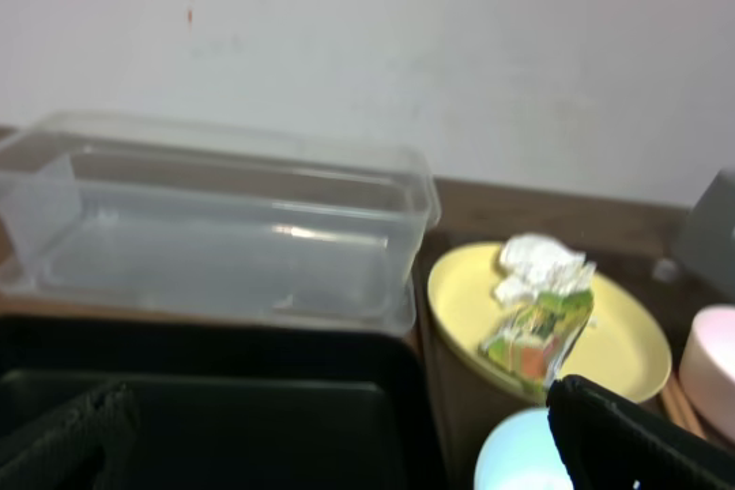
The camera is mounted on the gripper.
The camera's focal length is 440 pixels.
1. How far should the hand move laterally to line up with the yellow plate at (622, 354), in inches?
8.9 inches right
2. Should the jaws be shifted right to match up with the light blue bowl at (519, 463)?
yes
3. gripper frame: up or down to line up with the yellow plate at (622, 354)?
down
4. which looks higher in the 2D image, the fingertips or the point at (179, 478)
the fingertips
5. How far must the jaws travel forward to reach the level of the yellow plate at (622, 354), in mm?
205 millimetres
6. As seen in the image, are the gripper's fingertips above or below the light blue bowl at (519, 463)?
above
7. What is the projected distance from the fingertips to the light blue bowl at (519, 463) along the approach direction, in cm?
9.4 centimetres
